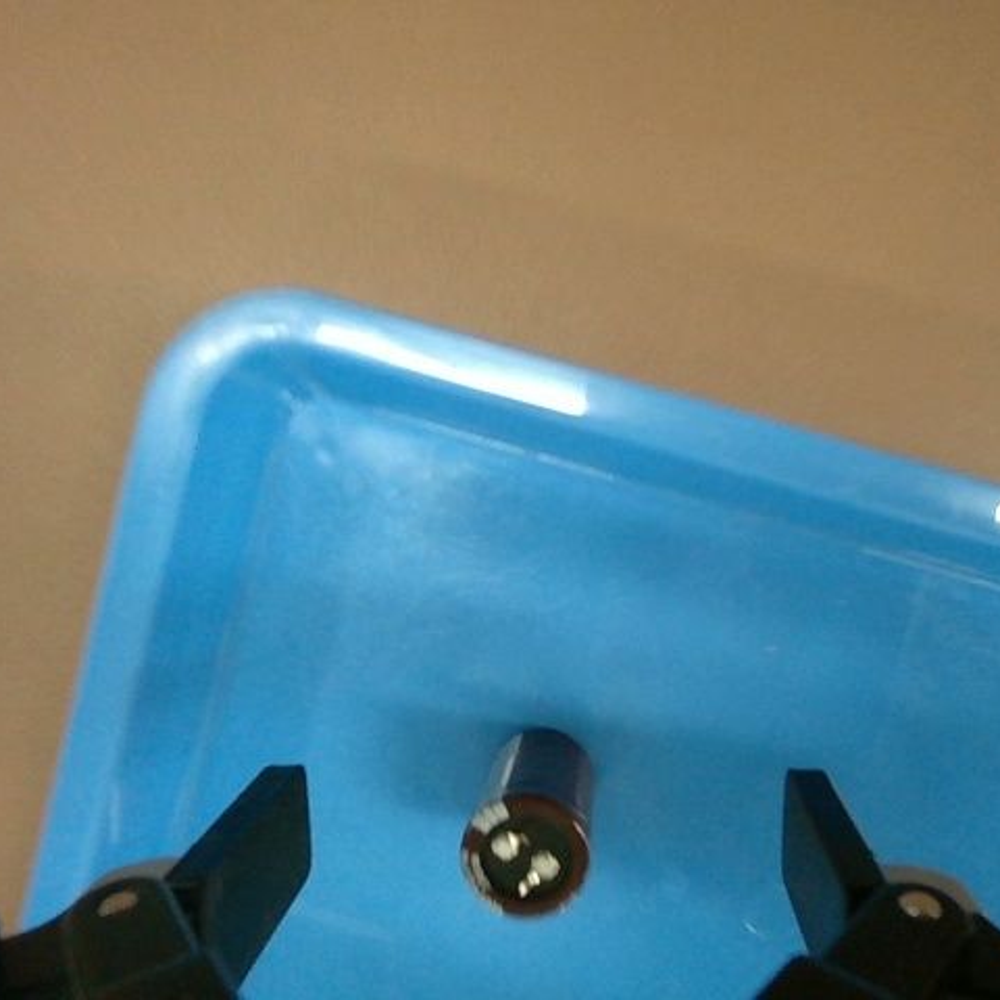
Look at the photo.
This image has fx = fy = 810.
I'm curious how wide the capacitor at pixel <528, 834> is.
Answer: I'd put it at 2.6 cm.
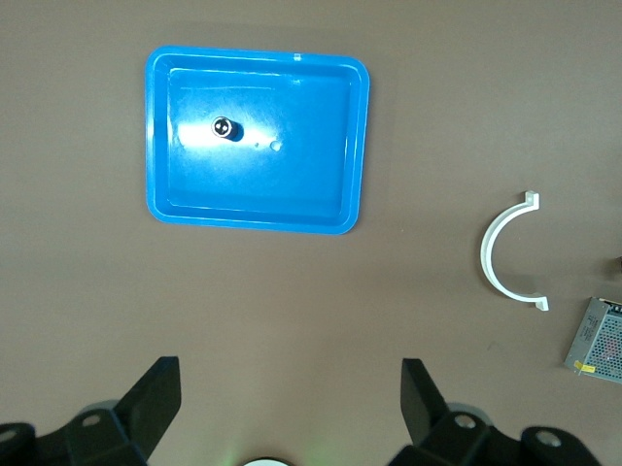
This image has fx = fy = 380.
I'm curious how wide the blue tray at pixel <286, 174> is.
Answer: I'd put it at 33.1 cm.
